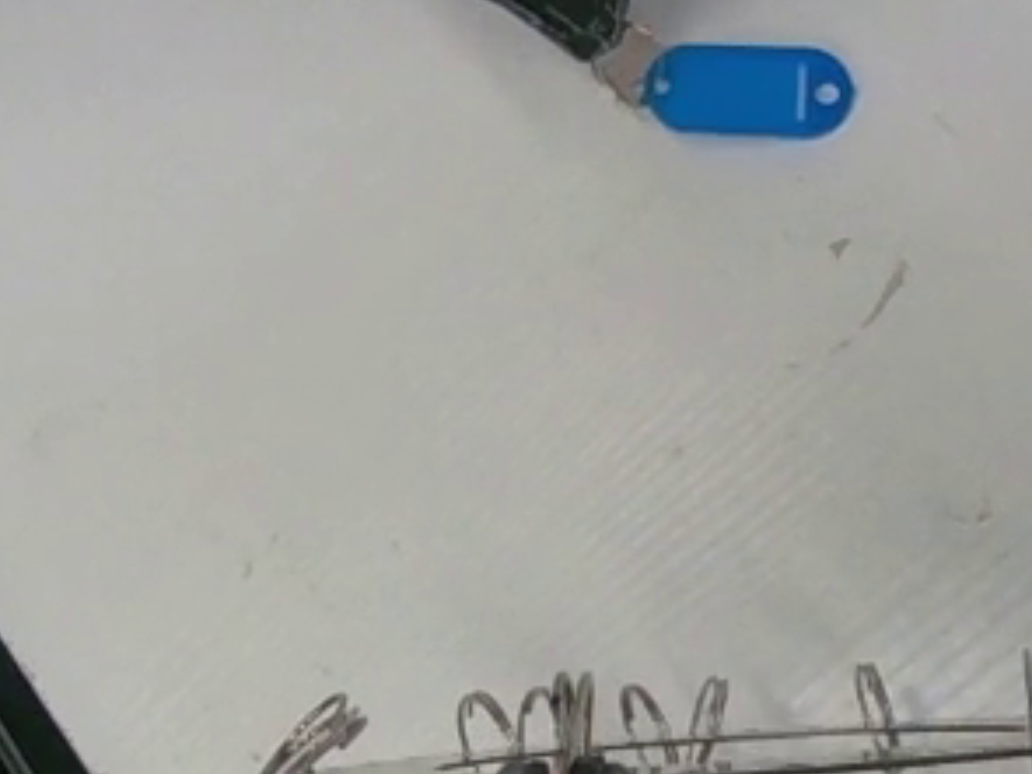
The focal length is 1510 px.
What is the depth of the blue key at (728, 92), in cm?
36.7
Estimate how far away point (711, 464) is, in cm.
35.7
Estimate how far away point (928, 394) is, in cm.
34.3
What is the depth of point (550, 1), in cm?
33.5
